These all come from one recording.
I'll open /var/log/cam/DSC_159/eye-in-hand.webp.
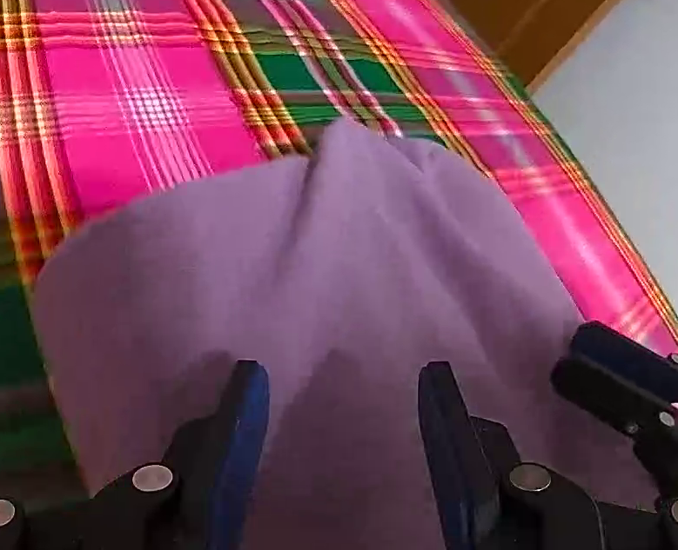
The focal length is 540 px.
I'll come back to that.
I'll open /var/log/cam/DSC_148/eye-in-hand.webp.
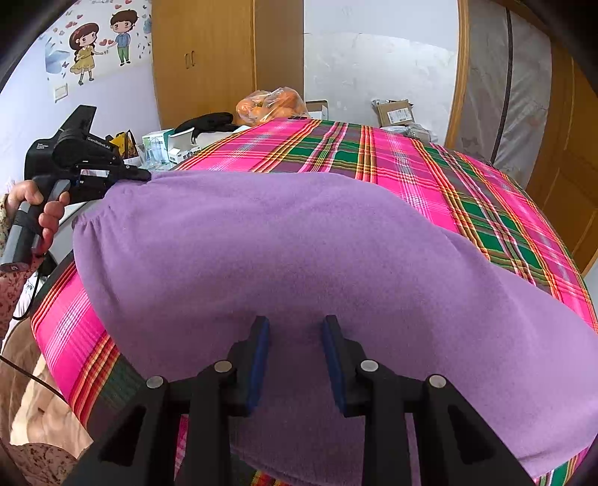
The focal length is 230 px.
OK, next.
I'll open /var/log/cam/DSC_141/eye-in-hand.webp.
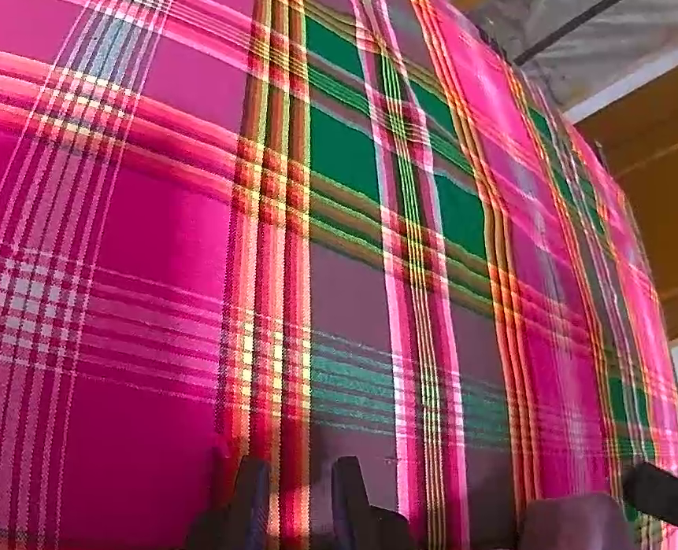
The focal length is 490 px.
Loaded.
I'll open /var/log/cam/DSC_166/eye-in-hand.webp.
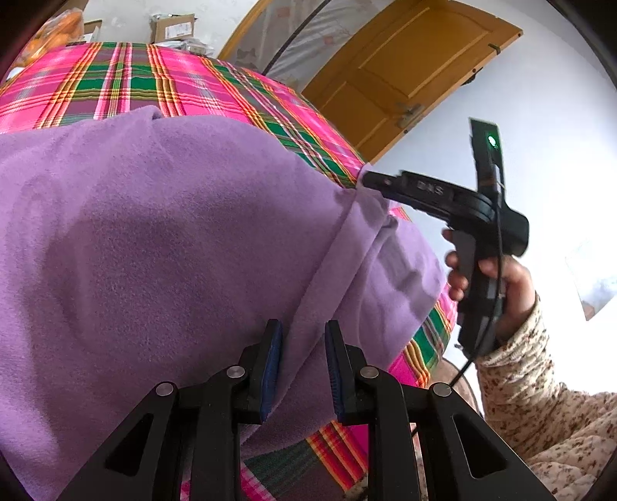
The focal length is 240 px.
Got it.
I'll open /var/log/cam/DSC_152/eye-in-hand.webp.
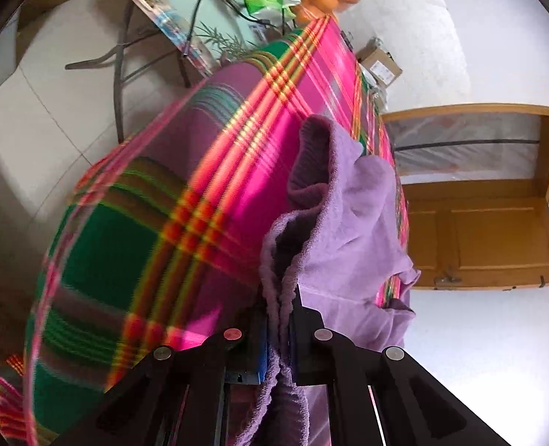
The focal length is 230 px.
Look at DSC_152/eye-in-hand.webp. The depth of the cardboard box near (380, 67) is 87.0 centimetres.
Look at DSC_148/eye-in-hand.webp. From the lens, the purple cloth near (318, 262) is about 14.8 centimetres away.
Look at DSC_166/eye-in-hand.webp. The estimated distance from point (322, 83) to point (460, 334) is 190.2 centimetres.
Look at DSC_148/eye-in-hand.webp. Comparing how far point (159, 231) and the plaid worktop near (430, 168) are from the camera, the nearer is point (159, 231).
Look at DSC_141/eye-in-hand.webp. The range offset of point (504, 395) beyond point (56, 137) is 9.0 centimetres.
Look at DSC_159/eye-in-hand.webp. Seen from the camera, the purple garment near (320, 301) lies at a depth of 16.9 centimetres.
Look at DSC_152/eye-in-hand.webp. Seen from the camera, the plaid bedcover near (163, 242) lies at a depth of 9.0 centimetres.
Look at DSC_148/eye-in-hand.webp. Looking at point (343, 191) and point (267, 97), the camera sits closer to point (343, 191).
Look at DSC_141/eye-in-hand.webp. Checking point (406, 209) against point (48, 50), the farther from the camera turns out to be point (406, 209).
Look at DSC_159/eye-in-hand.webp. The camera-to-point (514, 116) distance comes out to 44.6 centimetres.
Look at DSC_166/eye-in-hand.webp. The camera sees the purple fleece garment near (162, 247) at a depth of 9.9 centimetres.
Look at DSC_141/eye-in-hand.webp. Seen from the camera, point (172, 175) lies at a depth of 14.4 centimetres.
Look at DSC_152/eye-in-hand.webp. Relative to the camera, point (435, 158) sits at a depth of 150.0 centimetres.
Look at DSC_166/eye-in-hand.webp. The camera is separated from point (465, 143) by 97.6 centimetres.
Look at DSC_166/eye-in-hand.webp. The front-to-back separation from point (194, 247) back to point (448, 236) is 9.0 centimetres.
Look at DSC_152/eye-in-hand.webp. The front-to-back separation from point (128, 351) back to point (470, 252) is 100.2 centimetres.
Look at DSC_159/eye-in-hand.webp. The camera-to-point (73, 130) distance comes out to 21.2 centimetres.
